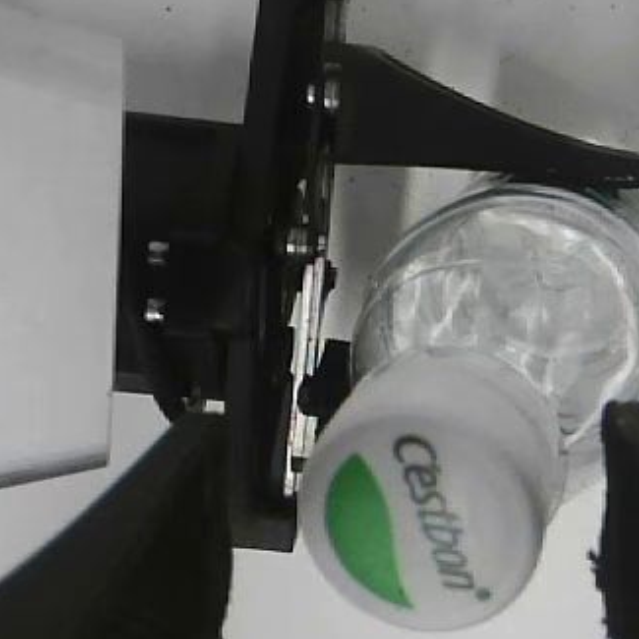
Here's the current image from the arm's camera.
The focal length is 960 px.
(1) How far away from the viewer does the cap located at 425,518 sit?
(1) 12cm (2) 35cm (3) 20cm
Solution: 1
